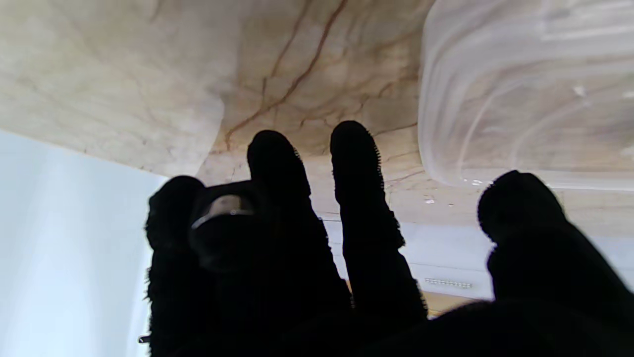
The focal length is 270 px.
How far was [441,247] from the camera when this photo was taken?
523mm

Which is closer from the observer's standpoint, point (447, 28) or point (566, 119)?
point (447, 28)

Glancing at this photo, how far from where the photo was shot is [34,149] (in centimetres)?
29.7

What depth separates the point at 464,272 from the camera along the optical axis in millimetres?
501

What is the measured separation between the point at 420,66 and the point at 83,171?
1.345 ft

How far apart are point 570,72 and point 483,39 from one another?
3.3 cm

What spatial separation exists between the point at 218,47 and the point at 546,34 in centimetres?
10.6

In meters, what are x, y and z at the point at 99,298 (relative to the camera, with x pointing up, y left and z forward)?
(-0.167, 0.300, 0.368)

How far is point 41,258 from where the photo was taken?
318 mm

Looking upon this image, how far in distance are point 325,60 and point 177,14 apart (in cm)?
5.2

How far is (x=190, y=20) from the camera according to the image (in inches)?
3.61

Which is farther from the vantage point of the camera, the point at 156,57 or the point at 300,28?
the point at 156,57

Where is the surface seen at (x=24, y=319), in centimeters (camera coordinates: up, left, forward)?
(-16.8, 34.7, 31.2)

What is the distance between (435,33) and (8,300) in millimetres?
482

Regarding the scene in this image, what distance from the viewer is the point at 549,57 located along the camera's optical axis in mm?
82

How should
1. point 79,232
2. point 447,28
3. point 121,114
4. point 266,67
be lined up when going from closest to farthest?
point 447,28, point 266,67, point 121,114, point 79,232

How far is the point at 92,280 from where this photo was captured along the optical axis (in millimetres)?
360

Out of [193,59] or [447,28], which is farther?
[193,59]

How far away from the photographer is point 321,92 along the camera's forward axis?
121 mm

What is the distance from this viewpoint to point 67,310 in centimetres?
34.3

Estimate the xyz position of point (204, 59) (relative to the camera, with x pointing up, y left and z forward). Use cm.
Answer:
(4.9, 4.6, 11.1)

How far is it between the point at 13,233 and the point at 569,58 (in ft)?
1.570

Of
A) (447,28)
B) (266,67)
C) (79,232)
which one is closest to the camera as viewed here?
(447,28)
